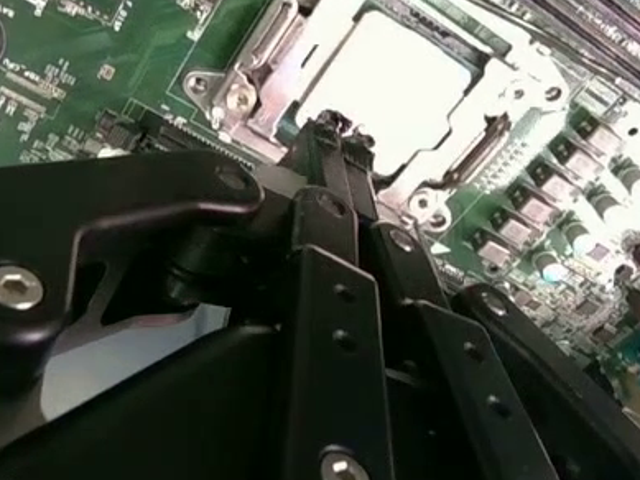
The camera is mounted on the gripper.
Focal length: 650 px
Which of the surface at <50, 249> and the surface at <639, 194> is at the front, depth-wise?
surface at <50, 249>
Estimate the camera's range to the surface at <296, 156>. Use cm. Roughly is fine. Just the number.
15
Which object, the surface at <525, 226> or the surface at <92, 327>, has more distance to the camera?
surface at <525, 226>
What is the depth value of the surface at <527, 242>? Use cm. Roughly is fine. Just the number.
24
Where along the depth axis is the surface at <505, 327>, counting from the camera? Use cm. Roughly is fine. Just the number.
12
Determine the distance from the surface at <92, 327> to the surface at <639, 194>. Use cm. Roughly is fine. Just the number.
19
What is the Euclidean distance between the surface at <50, 249> and the surface at <505, 327>? Use cm. Roughly is fine. Just the number.
8
